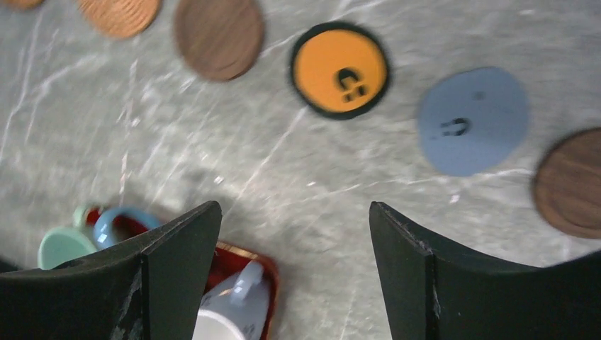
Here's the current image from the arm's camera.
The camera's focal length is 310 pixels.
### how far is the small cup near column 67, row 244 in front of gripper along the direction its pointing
About 6.2 centimetres along the axis.

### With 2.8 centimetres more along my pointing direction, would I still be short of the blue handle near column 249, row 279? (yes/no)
no

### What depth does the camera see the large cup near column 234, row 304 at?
It's roughly 26.1 centimetres from the lens.

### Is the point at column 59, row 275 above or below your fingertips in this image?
The point at column 59, row 275 appears below the fingertips in the image.

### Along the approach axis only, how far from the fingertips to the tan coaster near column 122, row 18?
The tan coaster near column 122, row 18 is 22.4 centimetres ahead.

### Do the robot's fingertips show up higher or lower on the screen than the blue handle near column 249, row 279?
The robot's fingertips are higher in the 2D image.

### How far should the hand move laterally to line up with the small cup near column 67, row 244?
Maybe 24.5 centimetres left.

